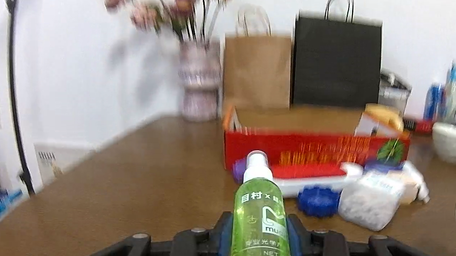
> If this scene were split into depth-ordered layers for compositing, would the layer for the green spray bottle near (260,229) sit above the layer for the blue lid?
yes
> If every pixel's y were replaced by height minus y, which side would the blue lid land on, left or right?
right
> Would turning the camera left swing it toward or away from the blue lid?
away from
